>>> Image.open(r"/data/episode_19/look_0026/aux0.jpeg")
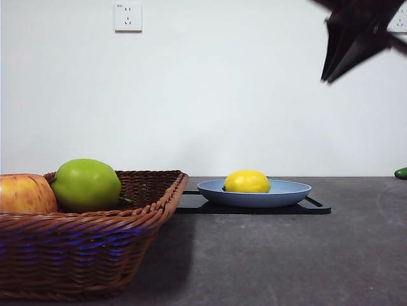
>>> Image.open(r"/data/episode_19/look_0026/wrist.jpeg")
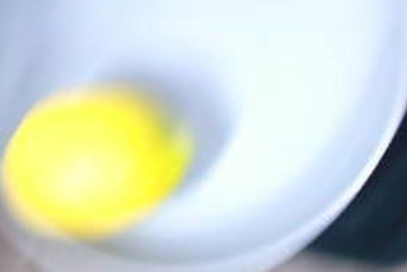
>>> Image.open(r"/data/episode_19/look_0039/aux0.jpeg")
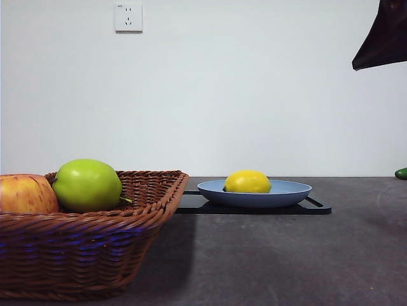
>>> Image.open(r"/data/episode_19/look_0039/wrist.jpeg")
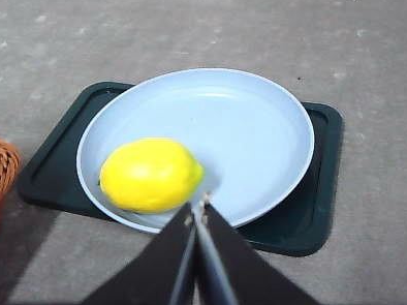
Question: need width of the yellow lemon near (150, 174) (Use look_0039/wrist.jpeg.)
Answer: 78 mm

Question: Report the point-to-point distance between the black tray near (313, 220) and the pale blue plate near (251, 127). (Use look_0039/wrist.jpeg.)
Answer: 108 mm

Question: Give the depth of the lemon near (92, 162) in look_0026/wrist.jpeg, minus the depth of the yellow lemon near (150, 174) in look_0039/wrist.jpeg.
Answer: -47 mm

